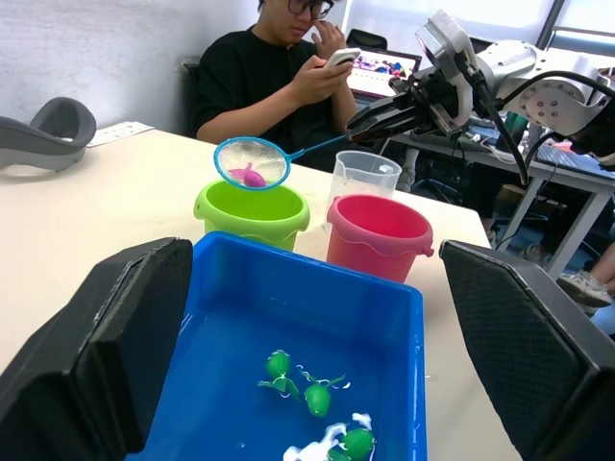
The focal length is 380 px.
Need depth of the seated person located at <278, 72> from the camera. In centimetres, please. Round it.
About 95 centimetres
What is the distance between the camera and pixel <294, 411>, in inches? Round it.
About 11 inches
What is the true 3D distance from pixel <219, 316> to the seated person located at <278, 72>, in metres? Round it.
About 0.77 metres
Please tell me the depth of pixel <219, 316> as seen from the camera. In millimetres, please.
About 337 millimetres
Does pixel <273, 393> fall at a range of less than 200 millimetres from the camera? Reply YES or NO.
NO
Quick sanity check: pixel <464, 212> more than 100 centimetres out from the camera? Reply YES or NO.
NO
